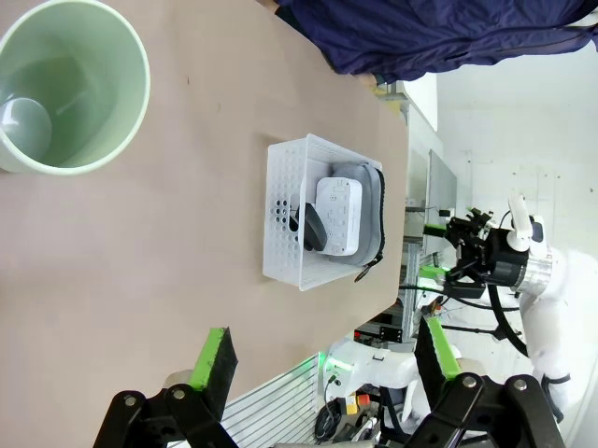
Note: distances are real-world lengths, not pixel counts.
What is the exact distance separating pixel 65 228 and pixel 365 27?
0.539 m

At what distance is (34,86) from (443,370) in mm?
319

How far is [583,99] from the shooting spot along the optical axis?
2.333 m

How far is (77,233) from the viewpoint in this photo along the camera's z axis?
0.264 meters

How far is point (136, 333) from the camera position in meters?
0.326

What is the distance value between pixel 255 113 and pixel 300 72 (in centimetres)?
14.8

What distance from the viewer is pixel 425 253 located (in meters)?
1.970

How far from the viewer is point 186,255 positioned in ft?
1.246

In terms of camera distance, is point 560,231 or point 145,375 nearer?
point 145,375

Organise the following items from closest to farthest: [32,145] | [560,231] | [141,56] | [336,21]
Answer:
[141,56] → [32,145] → [336,21] → [560,231]

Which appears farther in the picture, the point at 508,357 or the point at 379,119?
the point at 508,357

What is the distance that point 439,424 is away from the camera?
83 mm

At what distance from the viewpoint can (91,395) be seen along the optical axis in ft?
0.899

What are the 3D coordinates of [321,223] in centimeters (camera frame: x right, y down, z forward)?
(2.8, -3.1, 58.6)

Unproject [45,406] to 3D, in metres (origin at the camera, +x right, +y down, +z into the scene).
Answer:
(-0.251, 0.159, 0.227)

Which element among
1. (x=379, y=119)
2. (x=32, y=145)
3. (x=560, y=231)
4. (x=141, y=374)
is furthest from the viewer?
(x=560, y=231)

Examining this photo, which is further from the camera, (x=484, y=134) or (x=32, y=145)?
(x=484, y=134)

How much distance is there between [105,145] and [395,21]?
516 millimetres

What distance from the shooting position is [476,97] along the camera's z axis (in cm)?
297.3

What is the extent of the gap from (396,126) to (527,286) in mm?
689

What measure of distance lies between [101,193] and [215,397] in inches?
10.19

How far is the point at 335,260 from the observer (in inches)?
25.06

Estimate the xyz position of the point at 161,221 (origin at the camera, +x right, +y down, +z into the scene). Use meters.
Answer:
(-0.158, -0.021, 0.345)
